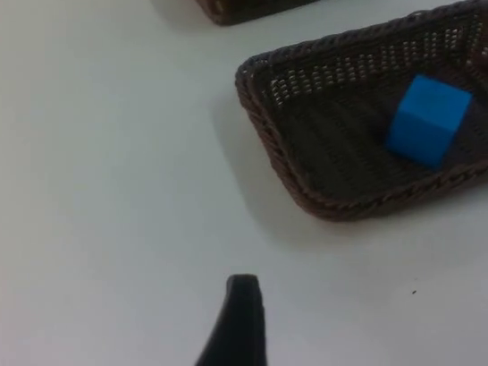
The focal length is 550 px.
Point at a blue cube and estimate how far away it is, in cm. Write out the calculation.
Location: (433, 106)
Opposite edges: (411, 158), (443, 83)
Apparent size = √((443 − 411)² + (158 − 83)²) = 82 px
Real size ≈ 6.9 cm
Depth = focal length × real size ÷ apparent size = 550 × 6.9 ÷ 82 = 46.3 cm
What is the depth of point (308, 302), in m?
0.425
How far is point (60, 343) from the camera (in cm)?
41.3
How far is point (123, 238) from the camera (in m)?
0.468
